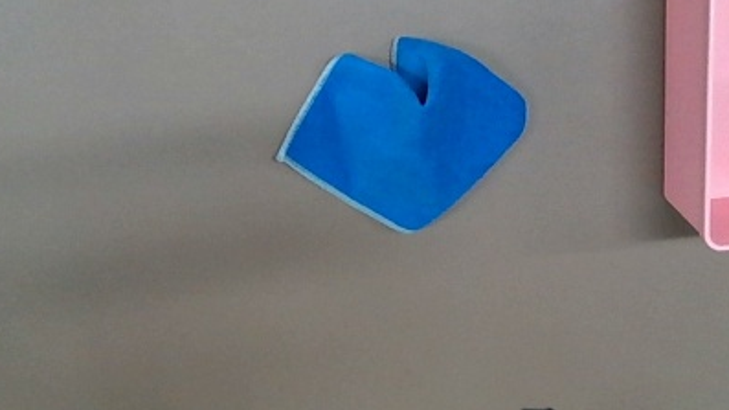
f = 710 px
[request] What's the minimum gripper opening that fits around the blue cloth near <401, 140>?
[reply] About 17.1cm
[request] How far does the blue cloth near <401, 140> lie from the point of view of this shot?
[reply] About 63.0cm
